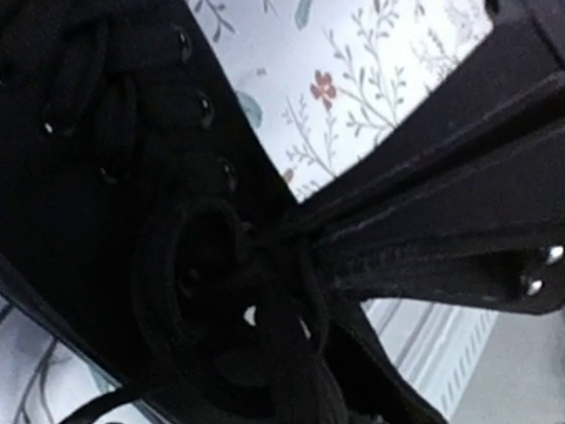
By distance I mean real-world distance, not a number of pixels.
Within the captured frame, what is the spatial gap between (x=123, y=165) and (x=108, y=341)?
4.3 centimetres

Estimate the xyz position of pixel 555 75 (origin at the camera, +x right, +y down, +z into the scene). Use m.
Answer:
(0.055, -0.026, 0.102)

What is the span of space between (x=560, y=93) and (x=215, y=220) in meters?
0.08

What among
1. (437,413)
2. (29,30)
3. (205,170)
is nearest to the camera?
(29,30)

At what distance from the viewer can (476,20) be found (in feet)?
1.38

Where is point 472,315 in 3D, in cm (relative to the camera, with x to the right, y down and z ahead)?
(13.1, 7.2, 37.2)

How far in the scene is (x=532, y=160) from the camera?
0.333 feet

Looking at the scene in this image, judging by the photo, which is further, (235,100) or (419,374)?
(419,374)

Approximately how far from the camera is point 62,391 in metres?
0.15

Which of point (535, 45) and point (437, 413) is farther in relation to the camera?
point (437, 413)

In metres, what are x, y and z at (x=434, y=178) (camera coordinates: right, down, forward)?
(0.031, -0.006, 0.111)

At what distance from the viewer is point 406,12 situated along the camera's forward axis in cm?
32.1

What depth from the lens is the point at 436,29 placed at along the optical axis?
1.164 feet

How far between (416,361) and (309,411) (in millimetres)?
218

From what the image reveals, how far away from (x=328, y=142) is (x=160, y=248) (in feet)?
0.48

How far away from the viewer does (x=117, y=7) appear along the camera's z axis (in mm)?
110

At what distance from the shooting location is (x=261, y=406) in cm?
12.6

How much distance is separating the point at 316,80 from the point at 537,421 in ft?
1.57

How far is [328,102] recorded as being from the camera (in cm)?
25.3

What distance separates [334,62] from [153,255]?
0.17m

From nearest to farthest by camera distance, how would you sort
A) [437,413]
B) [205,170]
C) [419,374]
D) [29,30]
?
[29,30] < [205,170] < [437,413] < [419,374]

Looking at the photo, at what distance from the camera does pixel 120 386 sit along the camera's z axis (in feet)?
0.45

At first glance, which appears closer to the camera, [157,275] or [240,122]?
[157,275]
